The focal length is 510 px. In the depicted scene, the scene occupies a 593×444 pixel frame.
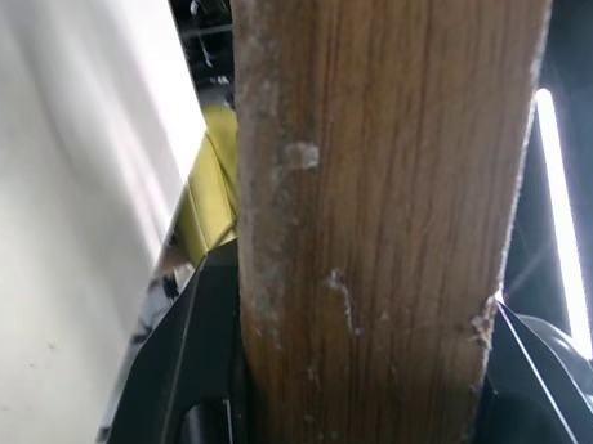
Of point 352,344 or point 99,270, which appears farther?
point 99,270

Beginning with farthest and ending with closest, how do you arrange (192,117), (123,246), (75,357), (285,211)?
(192,117) > (123,246) > (75,357) > (285,211)

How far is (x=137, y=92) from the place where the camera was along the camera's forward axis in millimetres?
427

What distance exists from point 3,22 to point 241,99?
25.1 cm

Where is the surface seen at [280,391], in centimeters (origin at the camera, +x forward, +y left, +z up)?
(6.0, 0.2, -2.0)

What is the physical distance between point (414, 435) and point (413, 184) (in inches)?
1.22

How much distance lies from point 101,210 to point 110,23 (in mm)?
170

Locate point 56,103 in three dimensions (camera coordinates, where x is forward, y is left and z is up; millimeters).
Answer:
(284, 136, 67)

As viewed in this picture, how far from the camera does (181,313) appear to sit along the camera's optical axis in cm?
6.9

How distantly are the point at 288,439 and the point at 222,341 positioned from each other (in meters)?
0.014

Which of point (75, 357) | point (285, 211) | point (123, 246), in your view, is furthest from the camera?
point (123, 246)

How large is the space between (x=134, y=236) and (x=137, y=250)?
1.0 centimetres

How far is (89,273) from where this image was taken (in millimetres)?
281

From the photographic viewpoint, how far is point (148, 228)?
386 mm

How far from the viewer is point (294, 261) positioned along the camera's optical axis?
0.055 meters

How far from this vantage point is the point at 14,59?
25.0 cm

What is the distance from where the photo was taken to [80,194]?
0.291 metres

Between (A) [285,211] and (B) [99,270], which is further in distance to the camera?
(B) [99,270]

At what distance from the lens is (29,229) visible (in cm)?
23.4

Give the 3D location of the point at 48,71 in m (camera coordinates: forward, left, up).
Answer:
(0.281, 0.140, 0.085)

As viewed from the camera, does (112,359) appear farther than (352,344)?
Yes

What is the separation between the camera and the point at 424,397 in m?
0.060

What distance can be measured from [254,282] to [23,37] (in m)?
0.269
